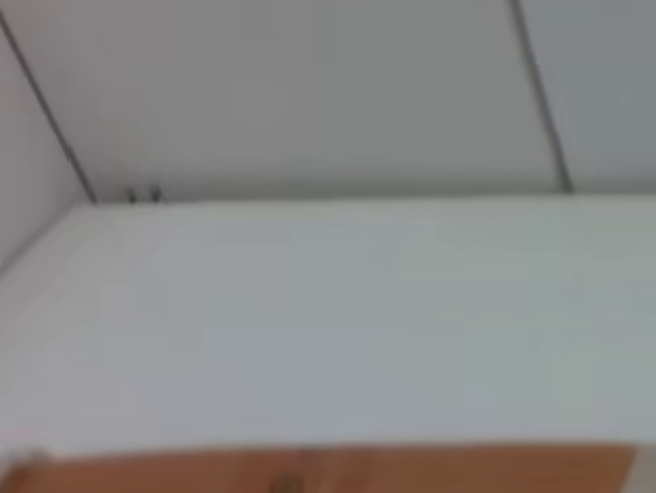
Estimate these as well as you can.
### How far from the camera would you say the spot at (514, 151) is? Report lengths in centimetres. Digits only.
76.6

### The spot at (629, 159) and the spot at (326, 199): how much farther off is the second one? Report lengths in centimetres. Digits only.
16.5

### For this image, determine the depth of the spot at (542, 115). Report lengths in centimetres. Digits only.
73.7

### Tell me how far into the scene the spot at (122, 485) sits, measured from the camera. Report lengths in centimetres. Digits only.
62.6

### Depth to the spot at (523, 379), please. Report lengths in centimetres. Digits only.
62.5

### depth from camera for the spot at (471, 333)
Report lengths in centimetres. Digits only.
67.7

